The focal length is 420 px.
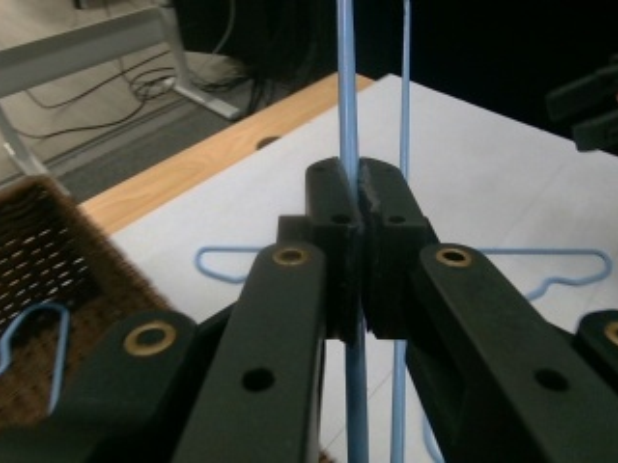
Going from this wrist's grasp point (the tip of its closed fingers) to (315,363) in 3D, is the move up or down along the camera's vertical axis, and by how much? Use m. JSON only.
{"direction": "down", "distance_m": 0.023}

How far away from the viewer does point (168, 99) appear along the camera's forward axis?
78.76 inches

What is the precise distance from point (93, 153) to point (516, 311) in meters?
1.879

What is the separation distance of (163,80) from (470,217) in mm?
2069

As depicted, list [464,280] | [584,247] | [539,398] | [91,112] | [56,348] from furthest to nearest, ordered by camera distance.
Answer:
[91,112] → [584,247] → [56,348] → [464,280] → [539,398]

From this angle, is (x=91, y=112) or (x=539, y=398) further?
(x=91, y=112)

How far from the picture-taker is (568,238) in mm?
415

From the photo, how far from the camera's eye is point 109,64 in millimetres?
2274

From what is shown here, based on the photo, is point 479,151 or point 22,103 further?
point 22,103

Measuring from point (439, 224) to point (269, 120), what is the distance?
31.5 centimetres

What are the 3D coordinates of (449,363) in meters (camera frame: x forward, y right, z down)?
(0.075, 0.025, 0.024)

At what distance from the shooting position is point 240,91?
201.3 cm

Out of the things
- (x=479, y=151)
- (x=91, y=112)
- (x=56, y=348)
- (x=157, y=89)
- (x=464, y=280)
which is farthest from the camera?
(x=157, y=89)

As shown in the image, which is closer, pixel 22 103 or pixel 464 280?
pixel 464 280

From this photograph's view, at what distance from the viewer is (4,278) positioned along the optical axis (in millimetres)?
324

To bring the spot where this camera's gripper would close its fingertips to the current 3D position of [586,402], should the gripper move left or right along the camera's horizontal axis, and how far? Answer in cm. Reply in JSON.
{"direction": "right", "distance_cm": 2.6}

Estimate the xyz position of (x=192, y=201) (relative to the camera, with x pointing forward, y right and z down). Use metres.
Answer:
(0.467, -0.129, -0.033)

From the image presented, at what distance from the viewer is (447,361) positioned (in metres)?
0.075

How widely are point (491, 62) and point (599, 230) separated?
671mm

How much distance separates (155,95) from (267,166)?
1.767 metres

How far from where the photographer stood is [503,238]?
1.371 ft

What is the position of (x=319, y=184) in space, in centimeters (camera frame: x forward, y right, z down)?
(10.6, 0.3, -1.2)

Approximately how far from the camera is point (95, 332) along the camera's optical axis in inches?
13.58

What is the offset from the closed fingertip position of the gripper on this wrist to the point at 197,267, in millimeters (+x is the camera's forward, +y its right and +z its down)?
(291, -112, 38)

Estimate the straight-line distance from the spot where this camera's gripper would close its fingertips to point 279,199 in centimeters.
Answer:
36.3

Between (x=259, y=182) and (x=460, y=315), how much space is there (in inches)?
17.25

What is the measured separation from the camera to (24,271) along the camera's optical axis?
33.2cm
